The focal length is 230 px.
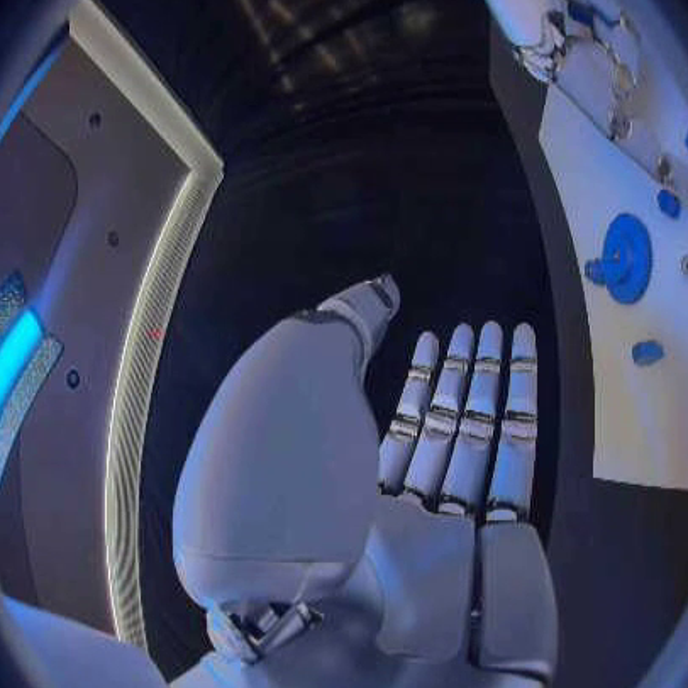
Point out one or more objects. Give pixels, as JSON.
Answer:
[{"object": "board", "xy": [661, 412]}, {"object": "blue gear", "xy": [626, 258]}]

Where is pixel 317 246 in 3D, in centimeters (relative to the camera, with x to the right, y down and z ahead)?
(-10.5, -31.0, 87.8)

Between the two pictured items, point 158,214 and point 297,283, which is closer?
point 297,283

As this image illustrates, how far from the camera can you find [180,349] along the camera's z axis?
1118mm

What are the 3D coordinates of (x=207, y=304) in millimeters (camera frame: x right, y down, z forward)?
(-732, -178, 1104)

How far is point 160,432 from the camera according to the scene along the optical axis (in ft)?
3.38

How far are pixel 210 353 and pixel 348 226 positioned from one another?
0.77 metres

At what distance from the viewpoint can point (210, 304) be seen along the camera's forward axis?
108.8cm

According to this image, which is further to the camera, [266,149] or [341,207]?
[266,149]

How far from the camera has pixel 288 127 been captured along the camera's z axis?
4.207 feet

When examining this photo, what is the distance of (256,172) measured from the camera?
1.29 meters

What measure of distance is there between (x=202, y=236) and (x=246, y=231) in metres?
0.54

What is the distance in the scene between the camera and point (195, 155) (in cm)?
134.2

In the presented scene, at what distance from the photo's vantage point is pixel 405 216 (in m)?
0.75

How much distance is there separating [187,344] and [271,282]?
2.045 ft

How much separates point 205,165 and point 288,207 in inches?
42.62

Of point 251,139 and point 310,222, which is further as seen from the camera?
point 251,139

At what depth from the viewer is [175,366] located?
109.0 cm
